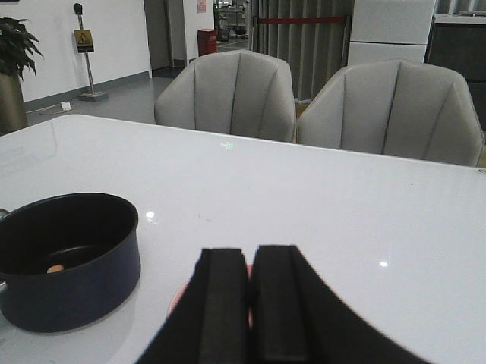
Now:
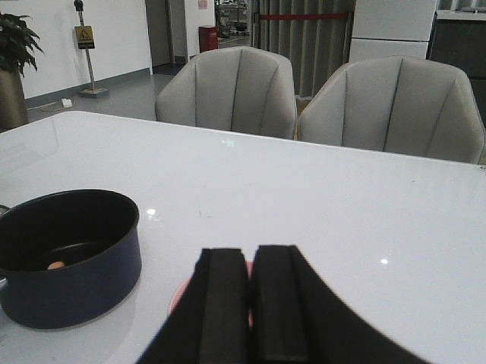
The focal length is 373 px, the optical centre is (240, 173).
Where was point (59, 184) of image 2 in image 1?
[58, 187]
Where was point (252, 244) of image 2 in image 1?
[252, 246]
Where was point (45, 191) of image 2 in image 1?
[44, 194]
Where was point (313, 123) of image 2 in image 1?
[312, 126]
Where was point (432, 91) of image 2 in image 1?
[430, 94]
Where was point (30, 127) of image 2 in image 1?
[29, 130]
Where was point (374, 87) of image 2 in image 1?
[373, 90]
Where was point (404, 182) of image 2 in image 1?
[403, 185]
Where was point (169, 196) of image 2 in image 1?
[168, 199]
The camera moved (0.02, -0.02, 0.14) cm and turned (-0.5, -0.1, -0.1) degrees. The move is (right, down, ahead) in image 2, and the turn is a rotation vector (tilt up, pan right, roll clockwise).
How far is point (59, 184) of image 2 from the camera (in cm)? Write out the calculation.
Same point in image 1: (58, 187)
Lens distortion: small
Without the rotation = (58, 187) rotated by (0.5, 0.1, 0.1) degrees = (59, 183)
Parallax in y = 183 − 184 = -1 px, too small to triangulate
Estimated depth ≈ 71.5 cm
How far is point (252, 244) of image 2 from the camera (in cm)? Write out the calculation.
Same point in image 1: (252, 246)
Lens distortion: small
Without the rotation = (252, 246) rotated by (0.5, 0.1, 0.1) degrees = (253, 243)
Parallax in x = 253 − 252 = 1 px, too small to triangulate
Estimated depth ≈ 54.2 cm
